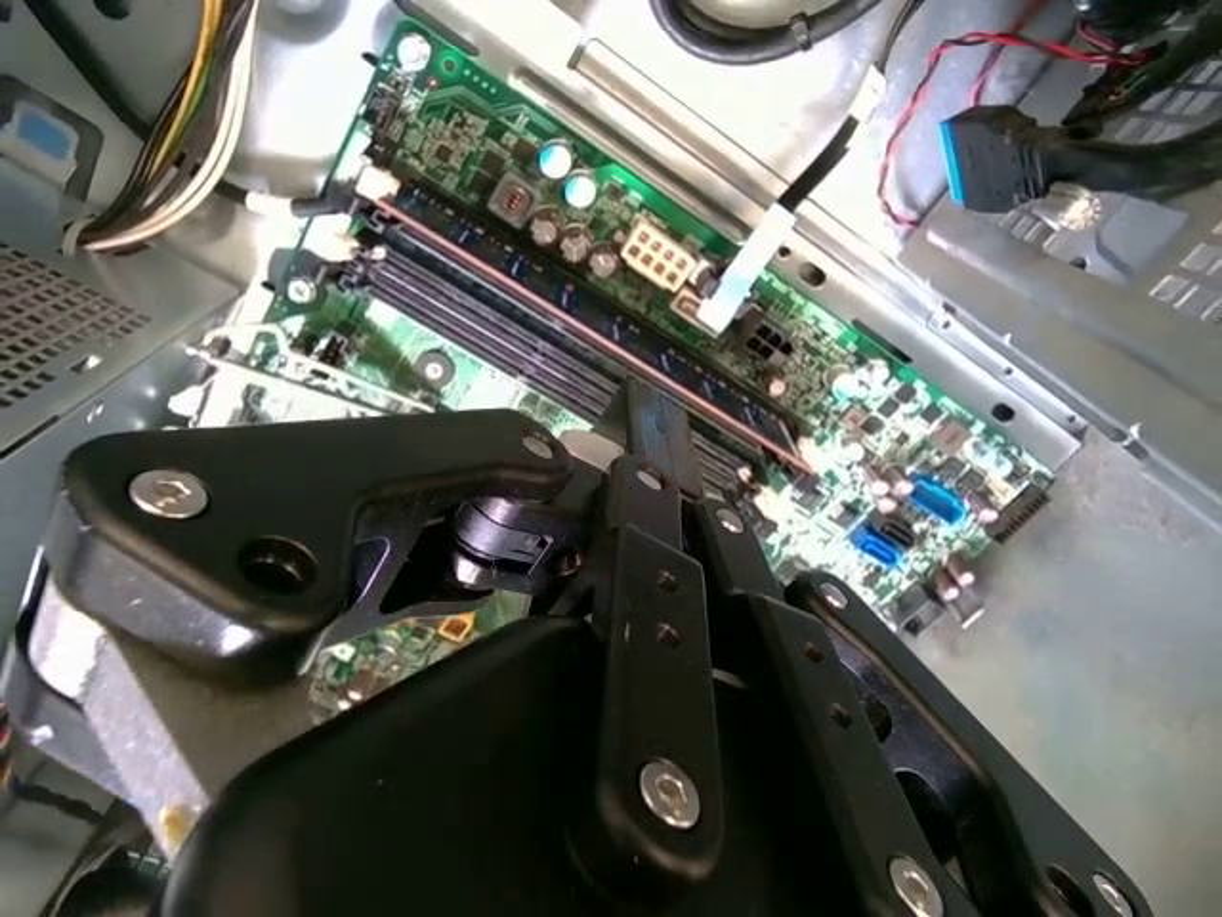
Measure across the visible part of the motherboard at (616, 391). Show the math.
Actual span: about 24.5 cm
Edges: (320, 218), (983, 606)
Span in the image = sqrt((983 - 320)^2 + (606 - 218)^2) = 768 px
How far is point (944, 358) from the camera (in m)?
0.246
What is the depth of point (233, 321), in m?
0.225
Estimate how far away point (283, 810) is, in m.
0.053
